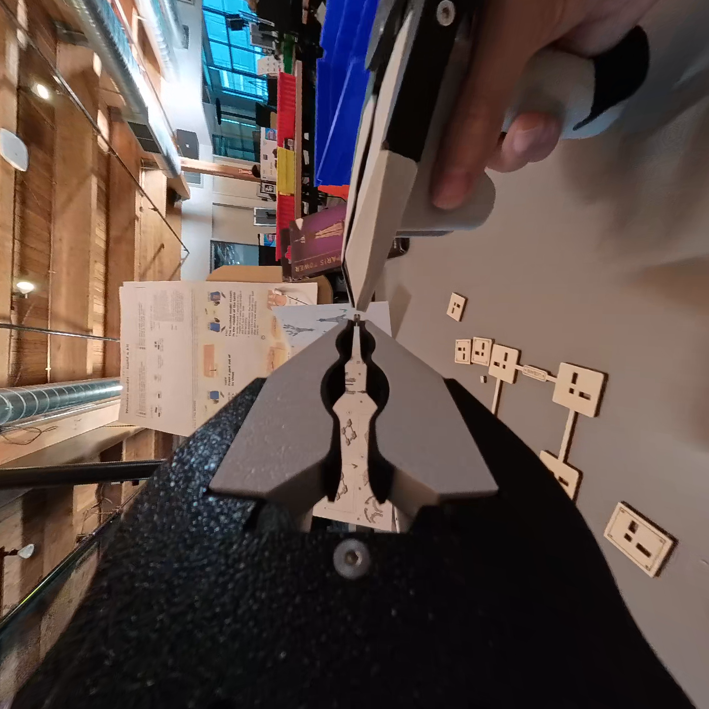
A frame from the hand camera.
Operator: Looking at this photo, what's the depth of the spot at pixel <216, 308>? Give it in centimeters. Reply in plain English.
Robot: In this image, the depth of the spot at pixel <216, 308> is roughly 52.4 centimetres.
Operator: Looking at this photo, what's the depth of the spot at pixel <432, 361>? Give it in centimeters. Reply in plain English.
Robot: In this image, the depth of the spot at pixel <432, 361> is roughly 33.4 centimetres.
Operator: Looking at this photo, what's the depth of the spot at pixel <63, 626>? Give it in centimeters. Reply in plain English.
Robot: In this image, the depth of the spot at pixel <63, 626> is roughly 352.7 centimetres.
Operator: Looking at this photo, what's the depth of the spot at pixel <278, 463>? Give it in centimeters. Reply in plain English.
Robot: In this image, the depth of the spot at pixel <278, 463> is roughly 7.0 centimetres.
